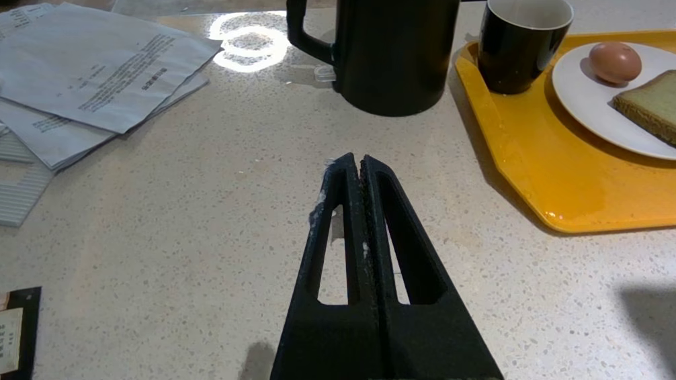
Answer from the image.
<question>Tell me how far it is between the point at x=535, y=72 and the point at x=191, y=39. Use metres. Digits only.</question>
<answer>0.452</answer>
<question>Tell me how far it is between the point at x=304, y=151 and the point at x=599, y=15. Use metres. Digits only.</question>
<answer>0.508</answer>
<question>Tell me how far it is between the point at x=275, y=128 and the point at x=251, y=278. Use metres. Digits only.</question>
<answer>0.190</answer>
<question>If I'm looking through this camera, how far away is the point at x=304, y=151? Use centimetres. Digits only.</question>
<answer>47.4</answer>
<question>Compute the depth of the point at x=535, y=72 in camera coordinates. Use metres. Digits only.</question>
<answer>0.508</answer>
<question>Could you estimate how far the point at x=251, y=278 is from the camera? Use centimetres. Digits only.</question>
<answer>37.8</answer>
